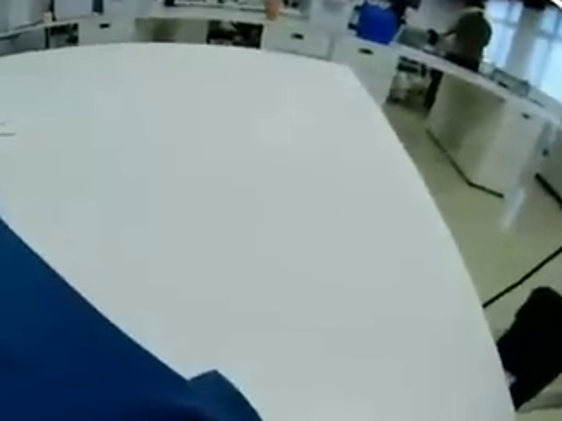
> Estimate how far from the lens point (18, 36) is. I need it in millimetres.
Estimated at 2114 millimetres.
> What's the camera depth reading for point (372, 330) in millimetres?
It's roughly 183 millimetres from the lens.
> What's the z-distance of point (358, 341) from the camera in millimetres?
176 millimetres from the camera.
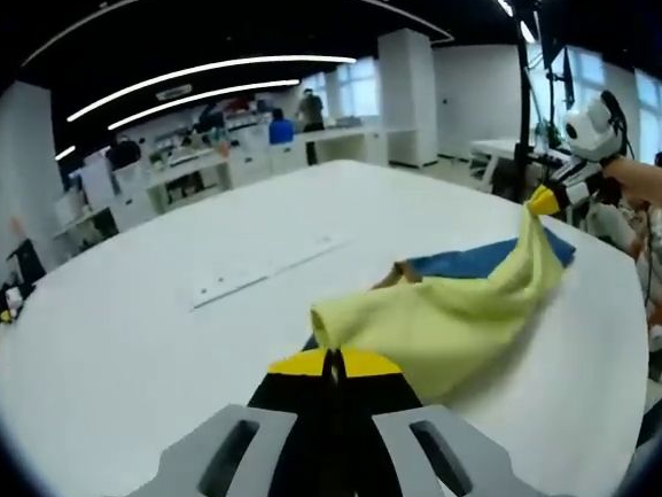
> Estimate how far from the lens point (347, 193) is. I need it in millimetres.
Estimated at 642 millimetres.
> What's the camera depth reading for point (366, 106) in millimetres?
It's roughly 4243 millimetres from the lens.
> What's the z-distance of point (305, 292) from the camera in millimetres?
319 millimetres from the camera.
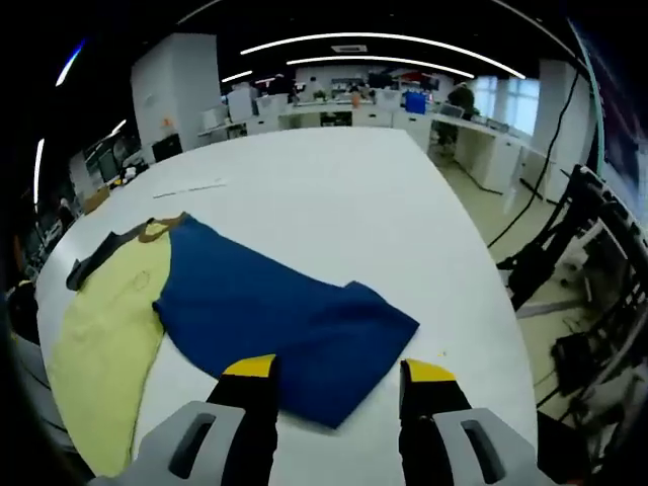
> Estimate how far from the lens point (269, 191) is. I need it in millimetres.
Estimated at 344 millimetres.
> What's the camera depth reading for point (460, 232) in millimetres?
It's roughly 239 millimetres from the lens.
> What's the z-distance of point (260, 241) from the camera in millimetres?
246 millimetres from the camera.
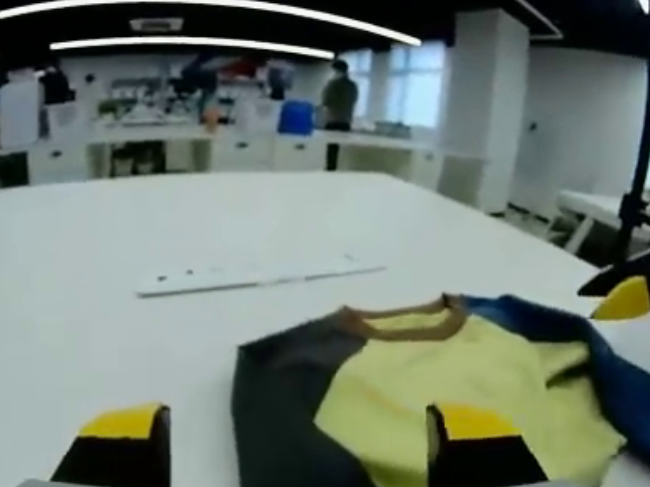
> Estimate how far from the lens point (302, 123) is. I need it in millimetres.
Estimated at 2406 millimetres.
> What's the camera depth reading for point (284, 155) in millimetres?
It's roughly 2333 millimetres from the lens.
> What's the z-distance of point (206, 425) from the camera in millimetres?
190 millimetres from the camera.
